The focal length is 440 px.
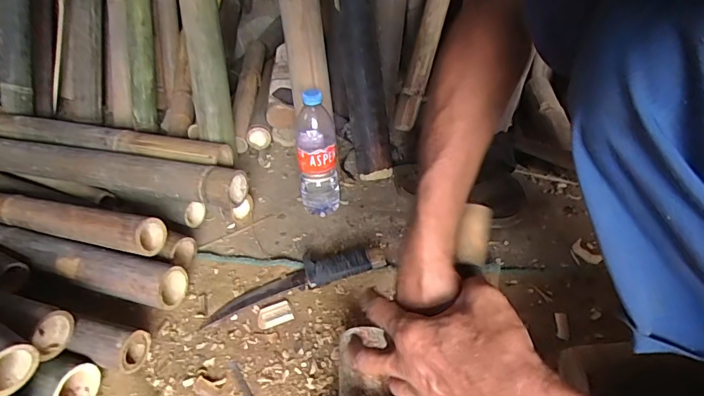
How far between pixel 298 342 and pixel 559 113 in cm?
71.2

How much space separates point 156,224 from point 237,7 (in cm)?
76.4

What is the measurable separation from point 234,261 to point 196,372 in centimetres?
19.8

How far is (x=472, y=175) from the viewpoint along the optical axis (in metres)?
0.393

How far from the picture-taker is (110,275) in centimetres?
64.9

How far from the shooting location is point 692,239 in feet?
0.795

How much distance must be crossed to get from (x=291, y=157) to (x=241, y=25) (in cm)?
46.8

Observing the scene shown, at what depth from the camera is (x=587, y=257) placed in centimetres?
71.1

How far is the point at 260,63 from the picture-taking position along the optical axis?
1117 millimetres

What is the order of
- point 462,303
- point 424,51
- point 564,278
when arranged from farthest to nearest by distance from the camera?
point 424,51, point 564,278, point 462,303

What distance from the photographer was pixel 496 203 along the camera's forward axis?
767 millimetres

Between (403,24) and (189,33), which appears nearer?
(189,33)

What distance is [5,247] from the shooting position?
69.3cm

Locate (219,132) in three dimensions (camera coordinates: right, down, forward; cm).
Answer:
(-25.2, -12.3, 83.7)

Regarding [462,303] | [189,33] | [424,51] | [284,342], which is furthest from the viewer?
[424,51]

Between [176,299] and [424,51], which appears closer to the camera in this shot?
[176,299]

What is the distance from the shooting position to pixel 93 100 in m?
1.035

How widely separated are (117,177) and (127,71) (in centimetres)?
38.2

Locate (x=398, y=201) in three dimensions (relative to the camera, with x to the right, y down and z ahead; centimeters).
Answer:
(8.7, 0.6, 84.5)

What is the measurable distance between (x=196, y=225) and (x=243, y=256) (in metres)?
0.130

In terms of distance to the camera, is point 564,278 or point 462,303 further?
point 564,278

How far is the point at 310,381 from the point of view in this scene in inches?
22.48

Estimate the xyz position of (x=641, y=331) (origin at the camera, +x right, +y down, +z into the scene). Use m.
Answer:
(0.191, 0.088, 0.295)
